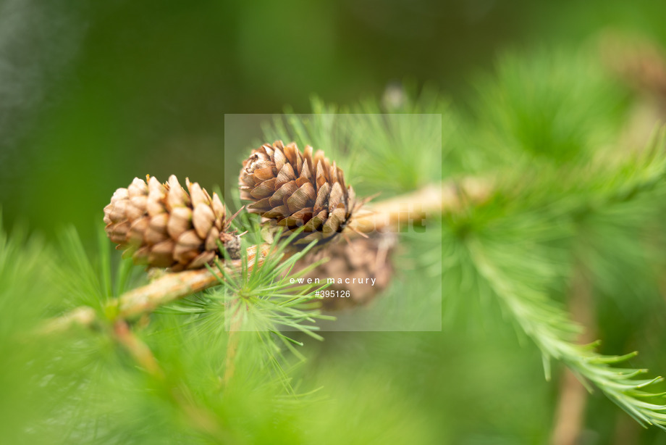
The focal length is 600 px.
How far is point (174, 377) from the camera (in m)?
0.122
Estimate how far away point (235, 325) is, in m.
0.133
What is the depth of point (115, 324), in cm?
13.3
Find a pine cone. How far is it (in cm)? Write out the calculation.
Pixel: (169, 224)
Edge pixels: (104, 211), (239, 241)
Size in the image = sqrt((239 - 104)^2 + (241 - 211)^2) = 138 px
Actual size ≈ 2.8 cm
Depth = focal length * actual size / size in the image = 600 * 2.8 / 138 = 12.2 cm
